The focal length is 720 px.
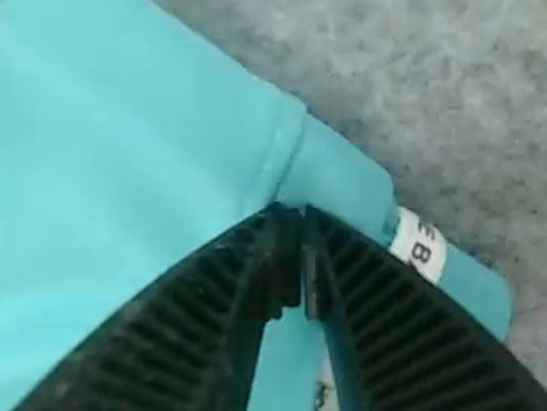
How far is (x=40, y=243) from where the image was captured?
13.6 cm

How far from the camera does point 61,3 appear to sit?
113 millimetres

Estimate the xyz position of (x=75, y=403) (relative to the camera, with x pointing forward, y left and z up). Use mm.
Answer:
(91, 23, -23)

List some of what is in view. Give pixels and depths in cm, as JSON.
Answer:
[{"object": "teal shirt", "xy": [30, 194], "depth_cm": 13.2}, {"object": "small label", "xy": [417, 245], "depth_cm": 12.5}]

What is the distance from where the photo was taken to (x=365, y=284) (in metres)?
0.11

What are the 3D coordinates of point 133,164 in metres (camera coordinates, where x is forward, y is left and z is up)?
(0.126, 0.024, 0.007)

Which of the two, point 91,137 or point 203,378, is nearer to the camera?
point 203,378

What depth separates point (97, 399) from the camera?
0.302 feet

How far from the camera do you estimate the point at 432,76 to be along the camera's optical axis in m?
0.11

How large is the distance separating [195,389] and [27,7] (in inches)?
2.51

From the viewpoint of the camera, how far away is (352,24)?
0.11 metres

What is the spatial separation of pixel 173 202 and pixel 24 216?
0.091 ft

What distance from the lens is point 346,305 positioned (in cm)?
10.6

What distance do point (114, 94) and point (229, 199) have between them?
2.6cm

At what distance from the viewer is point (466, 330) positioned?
9.8cm

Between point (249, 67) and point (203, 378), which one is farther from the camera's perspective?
point (249, 67)

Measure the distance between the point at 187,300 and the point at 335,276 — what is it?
0.073 feet
